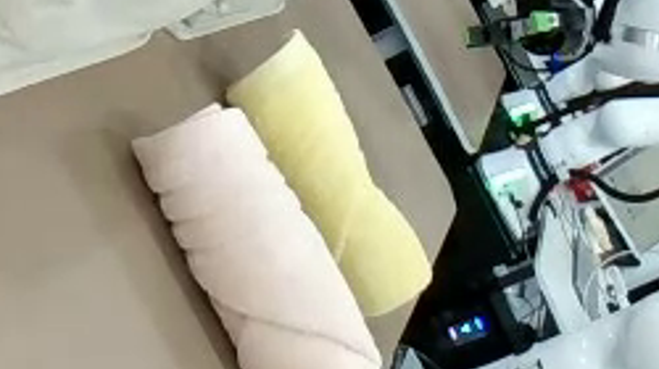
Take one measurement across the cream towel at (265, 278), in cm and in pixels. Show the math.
True size ≈ 7.5 cm
Endpoints: (212, 305), (325, 248)
Size in the image = √((325 - 212)² + (305 - 248)²) = 127 px
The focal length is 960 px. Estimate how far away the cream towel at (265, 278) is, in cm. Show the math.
Depth = focal length · true size / size in the image = 960 · 7.5 / 127 = 56.7 cm
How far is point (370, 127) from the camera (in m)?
1.015
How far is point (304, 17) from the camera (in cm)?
99.2
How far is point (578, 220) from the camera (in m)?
2.636
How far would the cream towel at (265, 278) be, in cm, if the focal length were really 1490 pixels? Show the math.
Depth = focal length · true size / size in the image = 1490 · 7.5 / 127 = 88.0 cm
